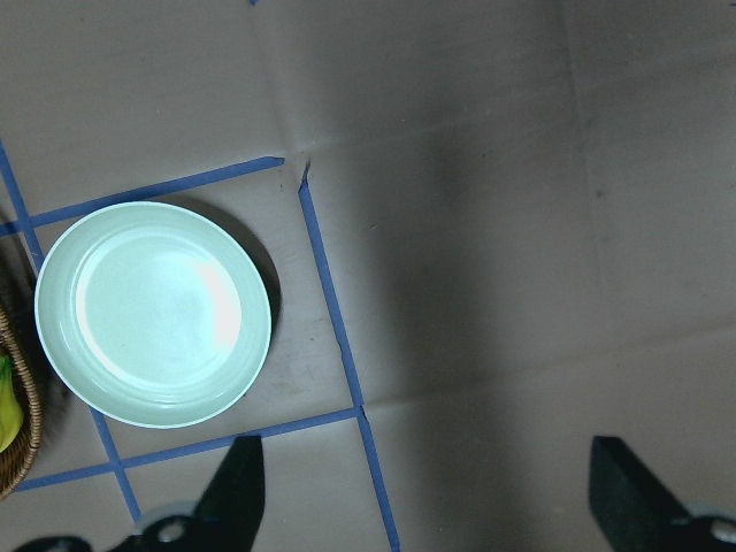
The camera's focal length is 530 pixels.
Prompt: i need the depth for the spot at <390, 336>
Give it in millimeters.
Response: 480 mm.

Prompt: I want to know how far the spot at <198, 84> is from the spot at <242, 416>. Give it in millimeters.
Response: 294 mm.

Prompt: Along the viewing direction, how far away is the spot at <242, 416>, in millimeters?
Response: 495 mm.

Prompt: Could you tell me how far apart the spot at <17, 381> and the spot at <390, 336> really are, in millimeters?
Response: 326 mm.

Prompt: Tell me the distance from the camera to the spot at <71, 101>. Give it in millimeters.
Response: 437 mm.

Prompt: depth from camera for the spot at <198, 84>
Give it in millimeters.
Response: 436 mm.

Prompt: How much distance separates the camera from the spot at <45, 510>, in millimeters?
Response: 511 mm.

